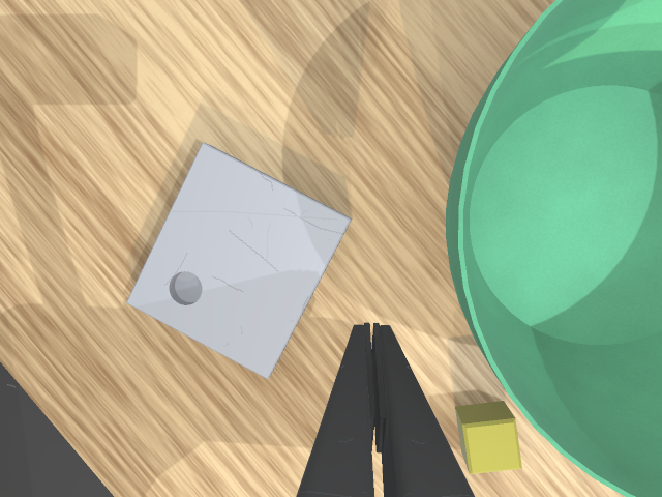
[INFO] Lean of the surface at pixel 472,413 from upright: 0°
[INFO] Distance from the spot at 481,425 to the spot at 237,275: 10 cm
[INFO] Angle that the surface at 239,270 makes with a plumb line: 90°
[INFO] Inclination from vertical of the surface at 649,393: 15°
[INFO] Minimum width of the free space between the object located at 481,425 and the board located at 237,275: 7 cm
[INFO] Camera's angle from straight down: 7°
